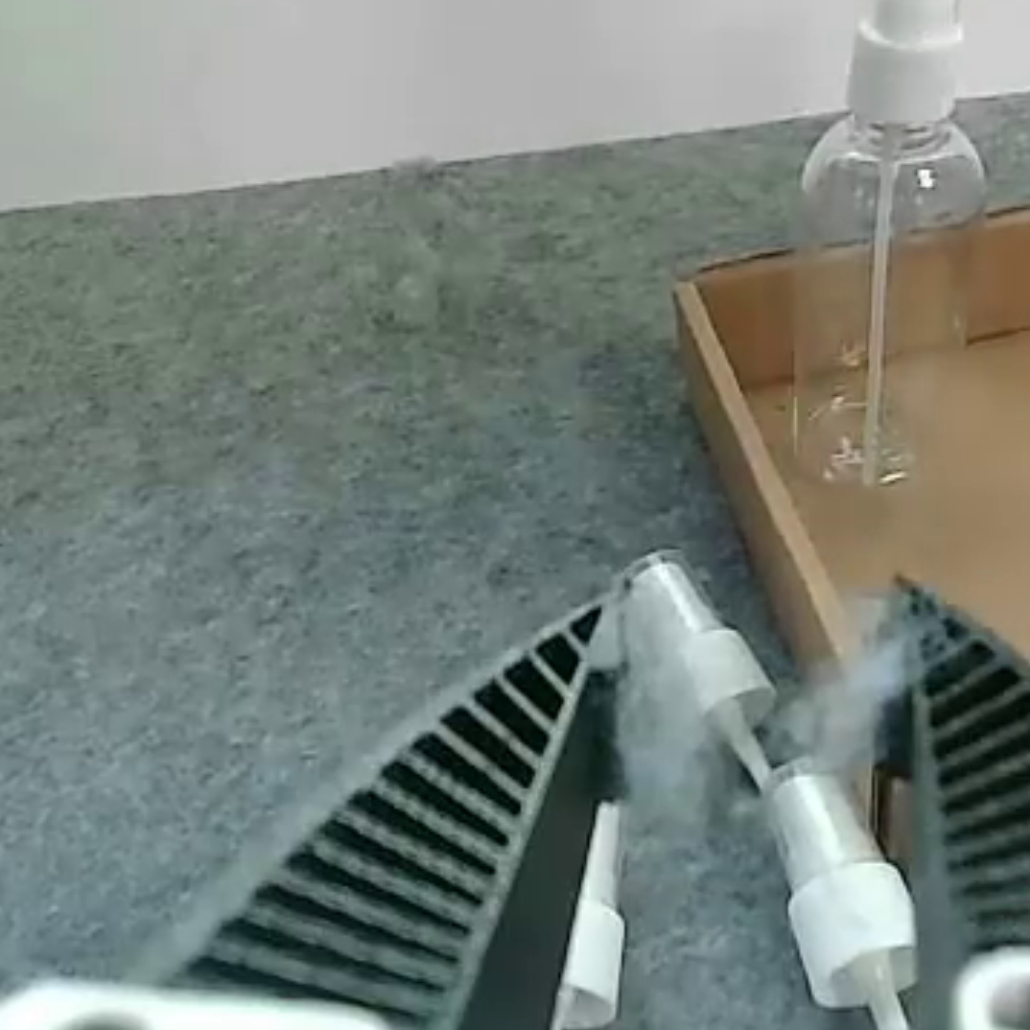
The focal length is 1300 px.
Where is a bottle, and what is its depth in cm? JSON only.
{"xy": [878, 297], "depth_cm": 30.7}
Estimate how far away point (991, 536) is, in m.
0.328
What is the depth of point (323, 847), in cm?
9.7
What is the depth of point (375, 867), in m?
0.096
